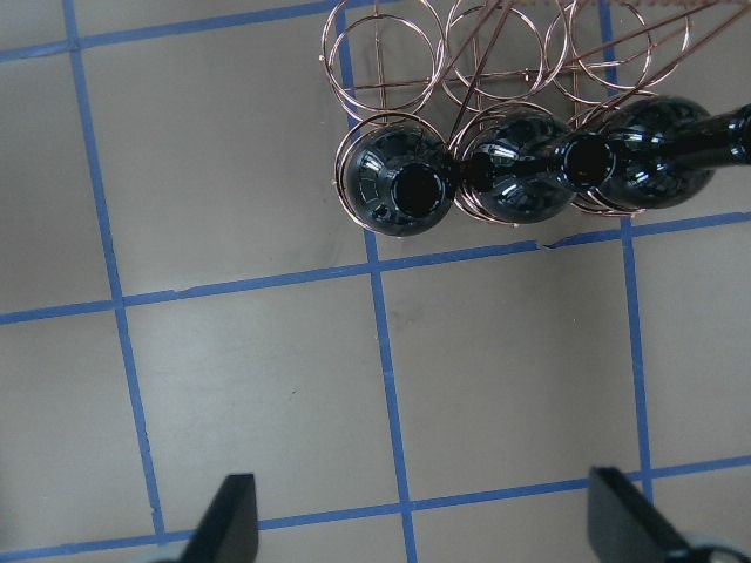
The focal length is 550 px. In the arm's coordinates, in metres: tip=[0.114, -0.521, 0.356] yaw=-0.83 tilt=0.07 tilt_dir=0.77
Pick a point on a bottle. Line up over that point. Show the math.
Bottle: at (665, 140)
Where the gripper would land: (393, 326)
Offset right in the image: about 0.159 m
Offset up in the image: about 0.131 m
Image right, in the arm's axes = (cos(yaw), sin(yaw)) = (cos(-0.83), sin(-0.83)) = (0.675, -0.738)
Image up, in the arm's axes = (-sin(yaw), cos(yaw)) = (0.738, 0.675)
Move = offset right * image right + offset up * image up = 0.159 * (0.675, -0.738) + 0.131 * (0.738, 0.675) = (0.204, -0.029) m
Target = tip + move = (0.114, -0.521) + (0.204, -0.029) = (0.318, -0.550) m
Length of the move = sqrt(0.204^2 + (-0.029)^2) = 0.206 m
Lined up before the move (within 0.02 m)? 0.206 >= 0.02, so no
